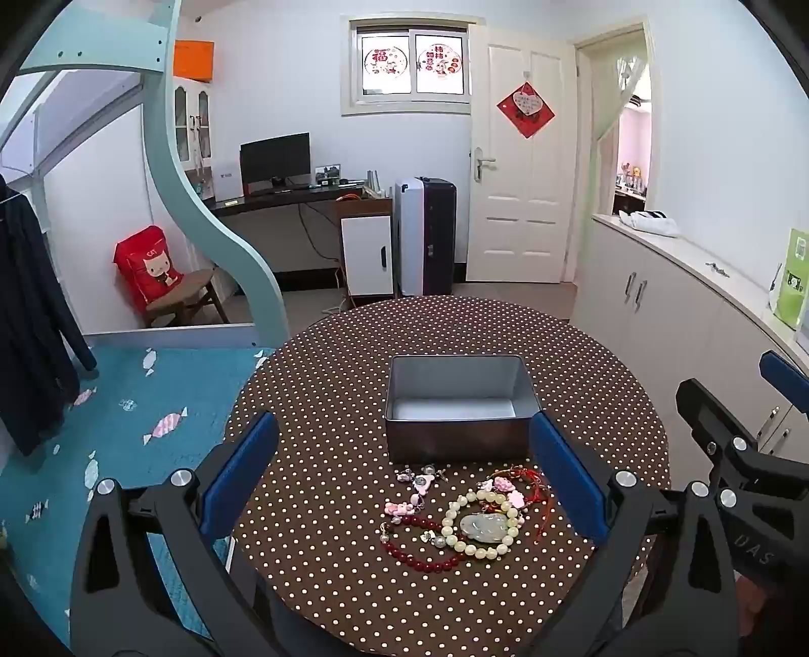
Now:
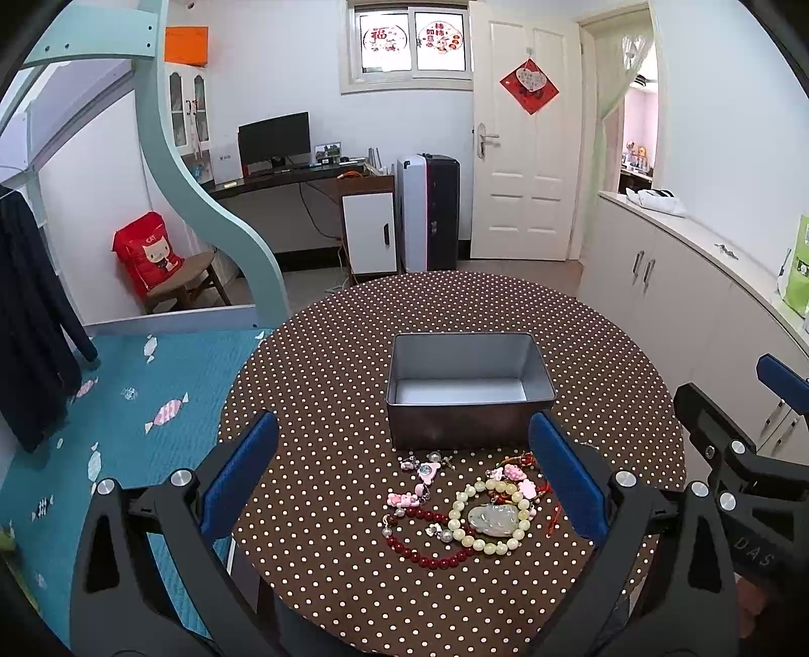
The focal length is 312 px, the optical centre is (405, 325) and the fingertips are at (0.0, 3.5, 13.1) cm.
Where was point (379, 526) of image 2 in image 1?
[377, 533]
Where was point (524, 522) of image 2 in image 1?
[512, 529]
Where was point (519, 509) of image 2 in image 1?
[508, 517]
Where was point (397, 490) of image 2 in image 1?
[394, 500]
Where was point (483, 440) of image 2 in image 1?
[475, 454]
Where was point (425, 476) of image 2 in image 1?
[420, 487]
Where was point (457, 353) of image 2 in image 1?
[452, 374]
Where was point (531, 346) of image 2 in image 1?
[521, 368]
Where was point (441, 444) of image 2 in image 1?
[435, 458]
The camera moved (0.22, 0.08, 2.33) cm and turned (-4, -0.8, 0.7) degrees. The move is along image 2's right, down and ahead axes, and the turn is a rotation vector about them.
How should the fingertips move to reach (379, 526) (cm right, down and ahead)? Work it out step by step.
Same point in image 1: (377, 533)
Lens distortion: too large to triangulate
Depth ≈ 21.4 cm
Right of the camera ≈ -2.1 cm
Down from the camera ≈ 16.3 cm
From the fingertips = (right, down, depth) − fingertips = (-2.1, 16.3, 21.4) − (0.0, 3.5, 13.1) = (-2.1, 12.8, 8.3) cm
Is that point where the fingertips would close? no
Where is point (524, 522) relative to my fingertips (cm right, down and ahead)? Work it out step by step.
Same point in image 1: (512, 529)
Lens distortion: too large to triangulate
Depth ≈ 19.6 cm
Right of the camera ≈ 9.3 cm
Down from the camera ≈ 15.5 cm
From the fingertips = (right, down, depth) − fingertips = (9.3, 15.5, 19.6) − (0.0, 3.5, 13.1) = (9.3, 12.0, 6.5) cm
Is that point where the fingertips would close? no
